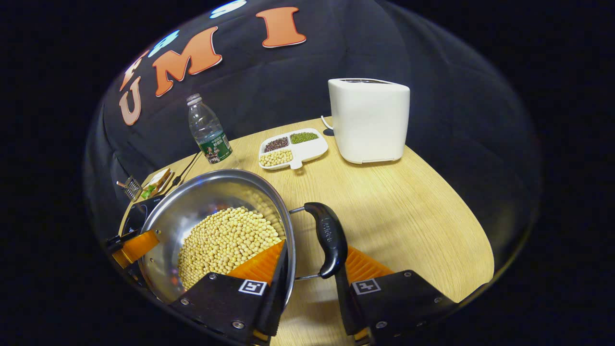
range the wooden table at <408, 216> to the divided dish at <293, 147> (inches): 10.7
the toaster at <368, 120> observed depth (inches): 8.2
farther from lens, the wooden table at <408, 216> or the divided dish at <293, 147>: divided dish
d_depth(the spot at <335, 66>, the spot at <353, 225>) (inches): 9.8
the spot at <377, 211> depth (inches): 7.5
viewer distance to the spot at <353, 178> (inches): 9.9
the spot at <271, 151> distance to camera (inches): 13.4
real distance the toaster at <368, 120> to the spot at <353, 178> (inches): 4.3
